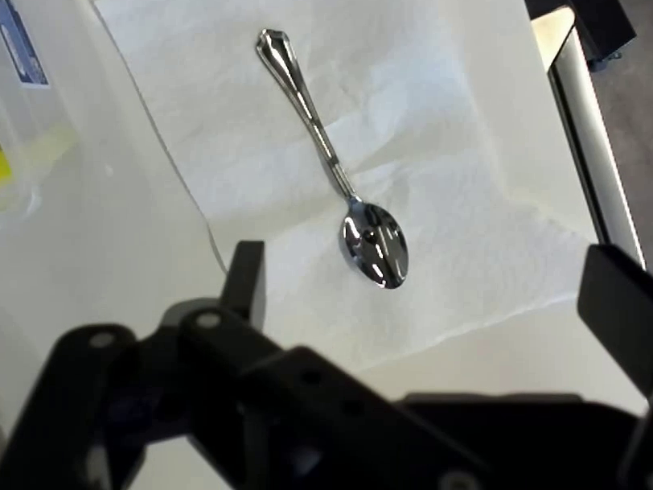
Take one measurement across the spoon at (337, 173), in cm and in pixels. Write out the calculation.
Physical size ≈ 17.4 cm
Opposite edges: (261, 31), (398, 286)
Apparent size = sqrt((398 - 261)^2 + (286 - 31)^2) = 289 px
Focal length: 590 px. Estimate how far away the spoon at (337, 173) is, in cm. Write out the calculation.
Depth = focal length * physical size / apparent size = 590 * 17.4 / 289 = 35.5 cm
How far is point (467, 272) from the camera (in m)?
0.372
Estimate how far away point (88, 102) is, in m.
0.355
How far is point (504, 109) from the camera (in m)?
0.347
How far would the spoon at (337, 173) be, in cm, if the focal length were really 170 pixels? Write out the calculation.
Depth = focal length * physical size / apparent size = 170 * 17.4 / 289 = 10.2 cm
